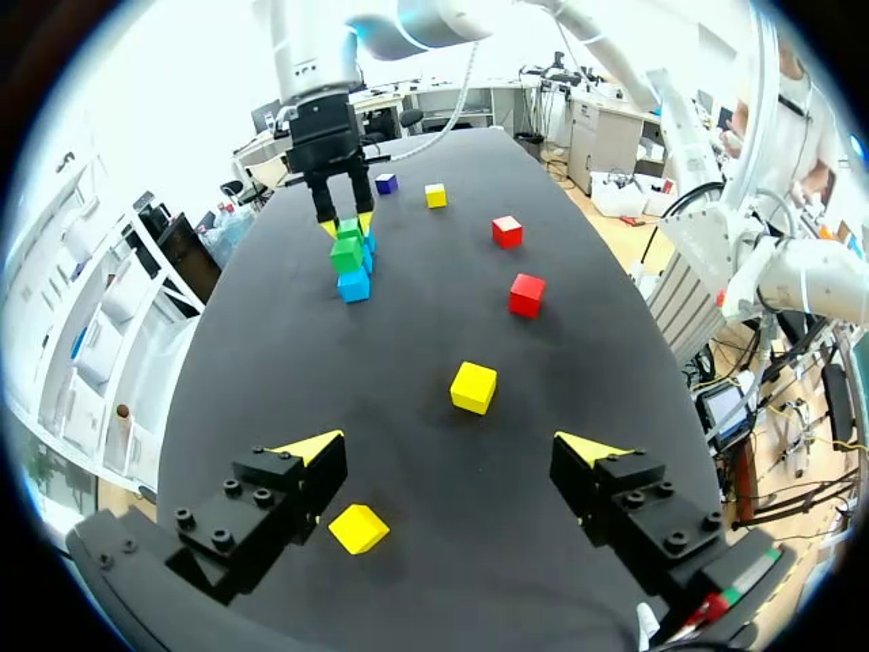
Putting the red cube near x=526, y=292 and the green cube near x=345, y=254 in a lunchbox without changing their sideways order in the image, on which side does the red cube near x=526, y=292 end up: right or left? Right
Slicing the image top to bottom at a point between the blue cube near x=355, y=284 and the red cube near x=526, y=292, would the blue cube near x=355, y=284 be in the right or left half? Left
